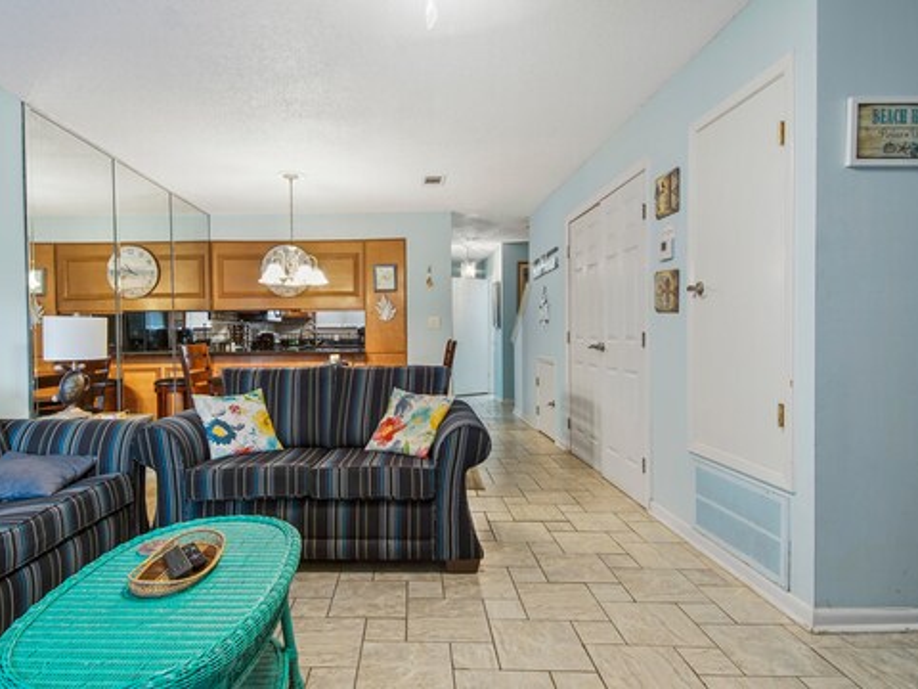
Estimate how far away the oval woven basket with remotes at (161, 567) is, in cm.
137.4
